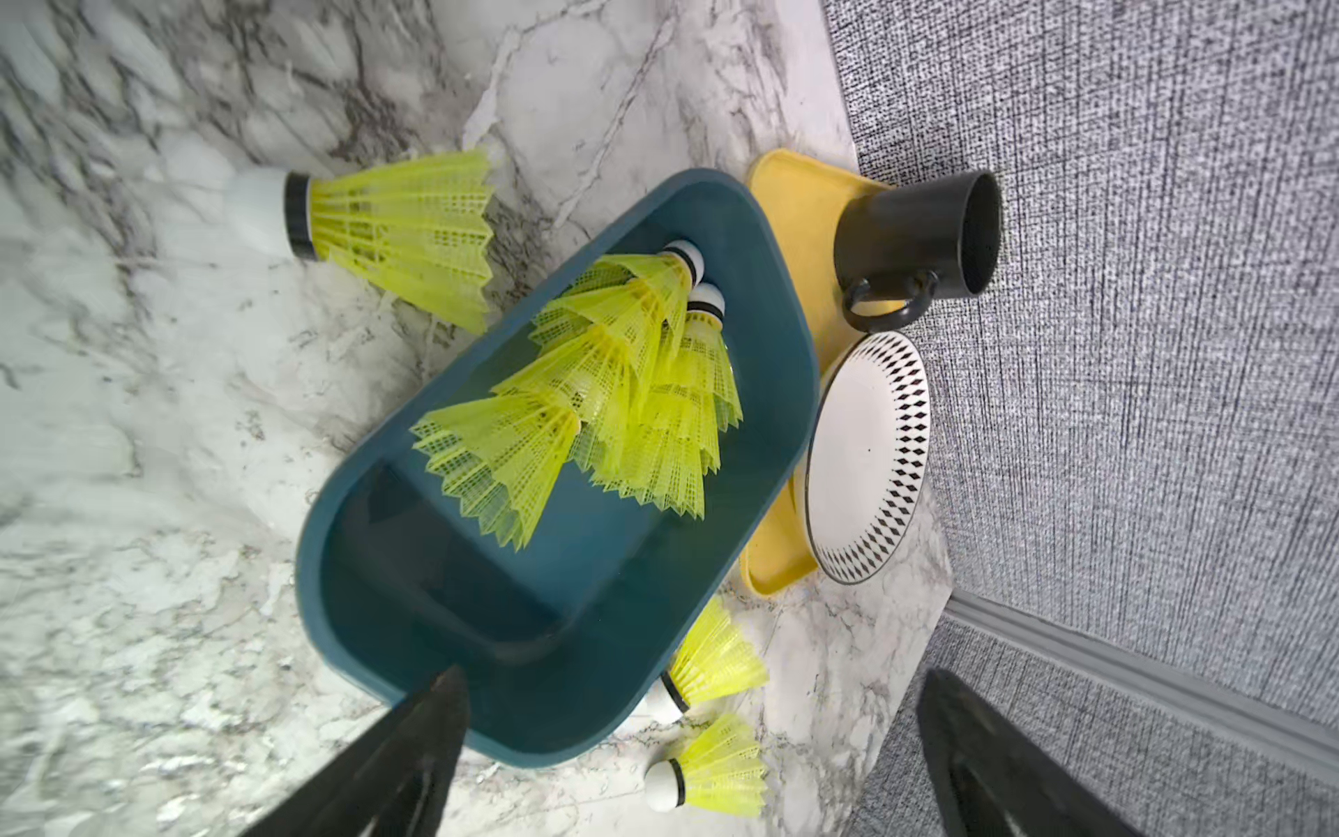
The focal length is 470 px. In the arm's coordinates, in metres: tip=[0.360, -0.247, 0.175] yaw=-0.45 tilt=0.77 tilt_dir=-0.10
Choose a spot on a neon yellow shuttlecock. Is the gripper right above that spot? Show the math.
Neon yellow shuttlecock: pixel (713, 777)
Spot straight below the gripper: (464, 503)
Offset right in the picture ≈ 0.138 m
Offset up in the picture ≈ -0.222 m
Picture right, in the arm's axes = (cos(yaw), sin(yaw)) = (cos(-0.45), sin(-0.45)) = (0.900, -0.435)
Picture up, in the arm's axes = (-sin(yaw), cos(yaw)) = (0.435, 0.900)
Move = offset right × picture right + offset up × picture up = 0.138 × (0.900, -0.435) + (-0.222) × (0.435, 0.900) = (0.028, -0.260) m
New position = tip + move = (0.360, -0.247) + (0.028, -0.260) = (0.388, -0.507) m
Length of the move = √(0.028² + (-0.260)²) = 0.262 m
Lined up (within 0.02 m)? 0.262 ≥ 0.02, so no
